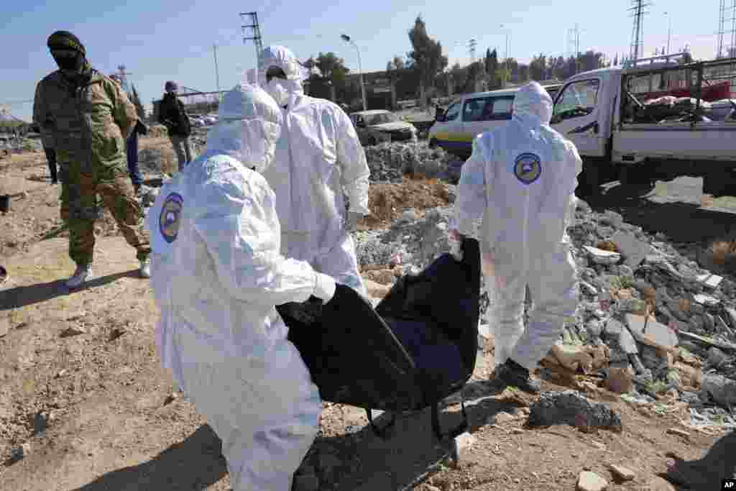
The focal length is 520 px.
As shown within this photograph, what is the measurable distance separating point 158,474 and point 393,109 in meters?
42.8

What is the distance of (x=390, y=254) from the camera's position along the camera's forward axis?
6.18m

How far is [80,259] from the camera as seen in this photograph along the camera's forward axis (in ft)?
14.6

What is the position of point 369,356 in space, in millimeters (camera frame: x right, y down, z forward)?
(4, 449, 2109)

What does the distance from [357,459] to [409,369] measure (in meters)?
0.78

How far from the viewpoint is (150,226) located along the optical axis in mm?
2049

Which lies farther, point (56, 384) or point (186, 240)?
point (56, 384)

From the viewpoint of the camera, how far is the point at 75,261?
4484 mm

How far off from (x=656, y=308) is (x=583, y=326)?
1.11 meters

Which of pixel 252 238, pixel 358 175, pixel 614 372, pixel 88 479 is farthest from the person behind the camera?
pixel 614 372

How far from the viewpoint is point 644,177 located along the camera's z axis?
847 cm

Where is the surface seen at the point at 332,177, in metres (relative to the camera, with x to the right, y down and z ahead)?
(-0.22, -0.42, 3.19)

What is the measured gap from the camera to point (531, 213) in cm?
306

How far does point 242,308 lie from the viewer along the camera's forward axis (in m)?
1.91

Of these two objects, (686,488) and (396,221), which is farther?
(396,221)

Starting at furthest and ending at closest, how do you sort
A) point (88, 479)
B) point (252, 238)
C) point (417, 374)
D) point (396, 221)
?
point (396, 221) → point (88, 479) → point (417, 374) → point (252, 238)

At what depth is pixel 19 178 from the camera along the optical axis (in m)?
10.9

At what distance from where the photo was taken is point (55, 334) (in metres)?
3.92

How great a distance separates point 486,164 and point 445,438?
61.2 inches

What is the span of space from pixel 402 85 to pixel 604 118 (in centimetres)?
4012

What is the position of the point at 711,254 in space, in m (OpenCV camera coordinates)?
(4.34, 0.11, 6.61)

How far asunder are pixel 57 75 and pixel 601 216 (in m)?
6.75

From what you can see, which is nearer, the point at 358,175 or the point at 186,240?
the point at 186,240
